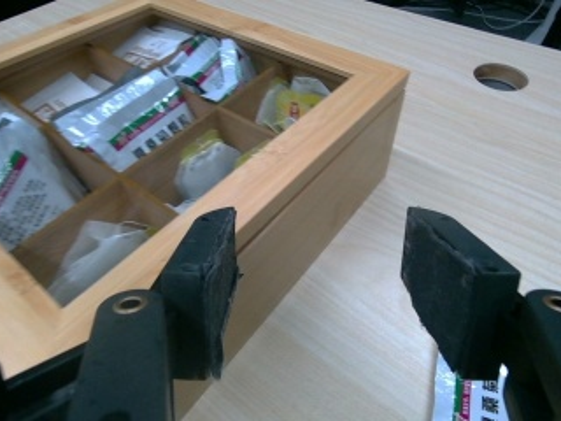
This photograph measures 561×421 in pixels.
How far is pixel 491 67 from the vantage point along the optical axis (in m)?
0.38

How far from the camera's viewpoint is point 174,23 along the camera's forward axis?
0.30 metres

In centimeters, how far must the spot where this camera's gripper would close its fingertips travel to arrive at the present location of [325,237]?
12.3

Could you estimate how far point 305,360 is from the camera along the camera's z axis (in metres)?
0.20

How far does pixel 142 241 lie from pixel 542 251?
238 mm

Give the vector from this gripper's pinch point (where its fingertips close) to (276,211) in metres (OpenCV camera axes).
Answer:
(-0.013, -0.006, 0.052)

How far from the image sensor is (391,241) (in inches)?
9.71

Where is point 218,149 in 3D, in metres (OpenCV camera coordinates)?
(-0.036, -0.035, 0.223)

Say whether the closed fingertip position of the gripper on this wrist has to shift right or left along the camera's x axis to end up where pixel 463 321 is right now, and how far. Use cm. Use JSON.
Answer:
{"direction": "right", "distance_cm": 2.4}

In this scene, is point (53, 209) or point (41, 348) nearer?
point (41, 348)

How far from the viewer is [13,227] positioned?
189mm

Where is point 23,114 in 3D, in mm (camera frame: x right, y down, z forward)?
(-157, -58, 233)

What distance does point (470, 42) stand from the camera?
0.41 metres

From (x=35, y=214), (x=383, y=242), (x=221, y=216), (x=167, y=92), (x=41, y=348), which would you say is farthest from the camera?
(x=383, y=242)

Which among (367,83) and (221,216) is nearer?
(221,216)

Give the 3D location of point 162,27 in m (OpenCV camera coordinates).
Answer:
(-0.096, -0.149, 0.309)

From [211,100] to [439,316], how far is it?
0.595ft

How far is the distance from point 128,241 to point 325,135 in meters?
0.10

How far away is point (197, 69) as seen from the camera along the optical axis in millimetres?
239

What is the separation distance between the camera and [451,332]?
0.08 metres

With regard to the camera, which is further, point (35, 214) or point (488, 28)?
point (488, 28)

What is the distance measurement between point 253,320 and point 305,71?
0.16 m

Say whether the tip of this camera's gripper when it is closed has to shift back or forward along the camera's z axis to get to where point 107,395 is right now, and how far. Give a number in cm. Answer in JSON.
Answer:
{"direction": "back", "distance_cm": 6.4}

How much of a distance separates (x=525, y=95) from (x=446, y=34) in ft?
0.42

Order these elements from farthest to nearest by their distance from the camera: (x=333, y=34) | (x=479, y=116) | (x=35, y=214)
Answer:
(x=333, y=34) → (x=479, y=116) → (x=35, y=214)

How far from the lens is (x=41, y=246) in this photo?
6.59 inches

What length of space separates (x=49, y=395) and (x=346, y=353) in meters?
0.16
